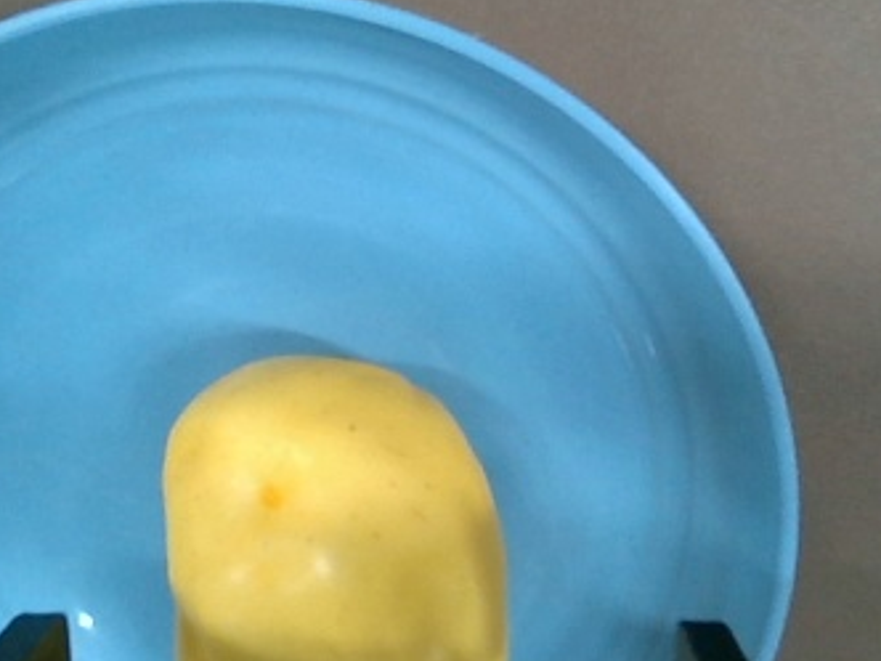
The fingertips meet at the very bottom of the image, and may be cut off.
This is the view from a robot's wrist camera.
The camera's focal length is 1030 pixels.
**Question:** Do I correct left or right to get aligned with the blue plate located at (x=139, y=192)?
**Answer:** Left

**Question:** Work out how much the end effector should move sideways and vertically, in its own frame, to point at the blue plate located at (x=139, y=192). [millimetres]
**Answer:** Left by 45mm / up by 71mm

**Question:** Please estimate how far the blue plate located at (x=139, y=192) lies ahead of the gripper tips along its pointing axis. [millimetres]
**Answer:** 30mm

